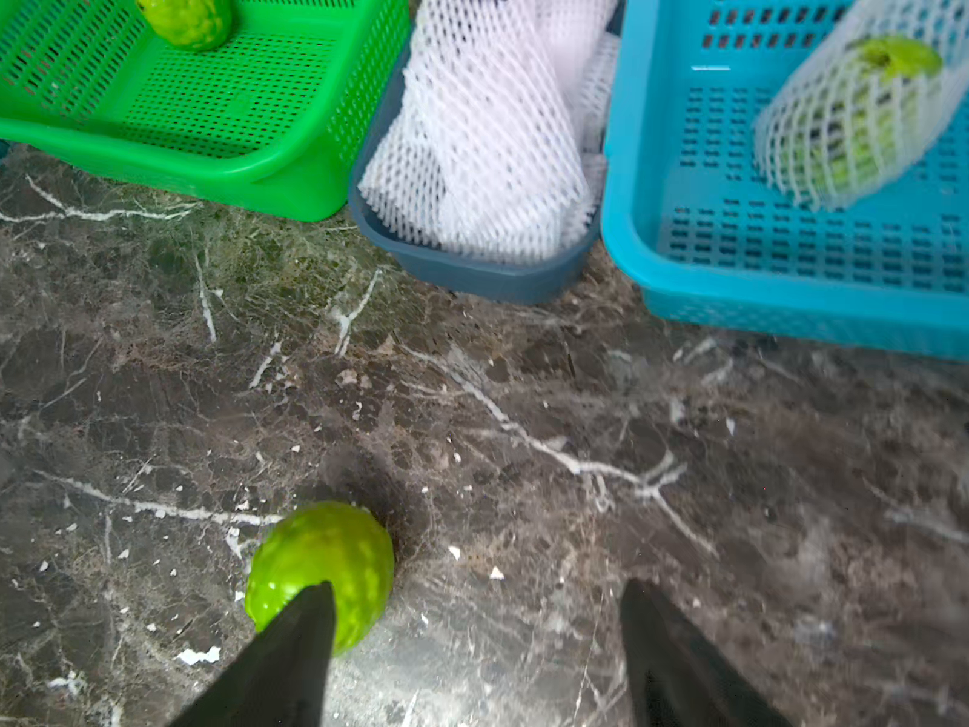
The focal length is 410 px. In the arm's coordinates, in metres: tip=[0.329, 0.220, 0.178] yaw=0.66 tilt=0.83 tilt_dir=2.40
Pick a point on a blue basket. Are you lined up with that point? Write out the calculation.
Blue basket: pixel (926, 271)
Going straight down, the gripper lands at: (519, 561)
Gap right in the image: about 0.252 m
Gap up in the image: about 0.157 m
Image right, in the arm's axes = (cos(yaw), sin(yaw)) = (cos(0.66), sin(0.66)) = (0.790, 0.613)
Image up, in the arm's axes = (-sin(yaw), cos(yaw)) = (-0.613, 0.790)
Move = gap right * image right + gap up * image up = 0.252 * (0.790, 0.613) + 0.157 * (-0.613, 0.790) = (0.103, 0.279) m
Goal = tip + move = (0.329, 0.220) + (0.103, 0.279) = (0.432, 0.499) m
Length of the move = sqrt(0.103^2 + 0.279^2) = 0.297 m
Lined up (within 0.02 m)? 0.297 >= 0.02, so no
